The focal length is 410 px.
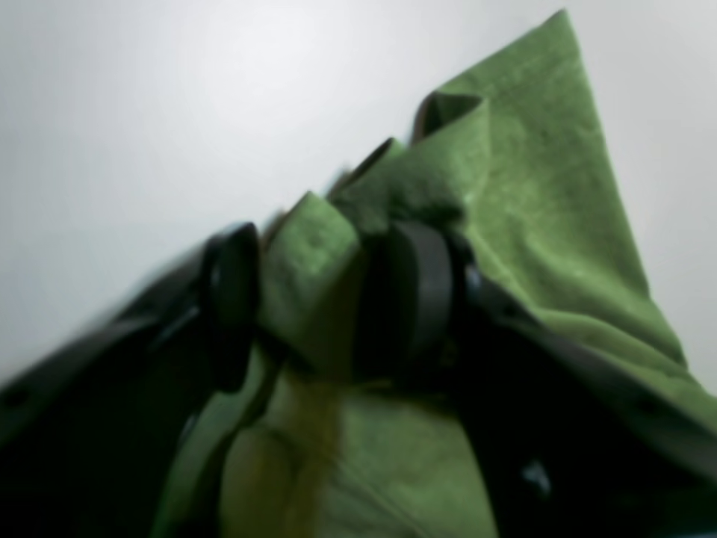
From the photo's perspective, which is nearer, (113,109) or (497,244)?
(113,109)

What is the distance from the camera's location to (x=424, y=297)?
0.287 feet

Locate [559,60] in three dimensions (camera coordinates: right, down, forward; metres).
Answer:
(0.071, -0.074, 0.150)

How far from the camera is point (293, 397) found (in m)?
0.11

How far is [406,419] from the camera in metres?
0.13

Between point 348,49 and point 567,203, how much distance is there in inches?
3.96

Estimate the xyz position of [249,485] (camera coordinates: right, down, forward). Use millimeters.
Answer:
(-30, 59, 108)

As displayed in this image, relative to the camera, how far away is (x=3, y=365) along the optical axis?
97mm

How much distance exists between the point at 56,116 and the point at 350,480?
127mm

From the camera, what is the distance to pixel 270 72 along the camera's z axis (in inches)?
4.79

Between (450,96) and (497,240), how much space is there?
2.11 inches

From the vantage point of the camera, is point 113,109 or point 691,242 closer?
point 113,109

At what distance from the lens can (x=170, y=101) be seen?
11.0cm

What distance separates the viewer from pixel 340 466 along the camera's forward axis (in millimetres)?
117

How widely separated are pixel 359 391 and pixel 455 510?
0.187ft

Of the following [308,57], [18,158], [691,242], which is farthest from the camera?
[691,242]

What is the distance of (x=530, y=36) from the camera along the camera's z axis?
149mm

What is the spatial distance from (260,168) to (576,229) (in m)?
0.12

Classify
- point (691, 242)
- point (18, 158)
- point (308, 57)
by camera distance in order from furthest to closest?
point (691, 242) → point (308, 57) → point (18, 158)

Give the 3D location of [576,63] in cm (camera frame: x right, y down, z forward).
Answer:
(7.7, -7.3, 15.0)

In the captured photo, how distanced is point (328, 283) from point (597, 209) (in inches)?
4.69

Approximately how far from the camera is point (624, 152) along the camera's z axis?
0.20 meters

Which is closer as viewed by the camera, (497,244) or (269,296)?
(269,296)
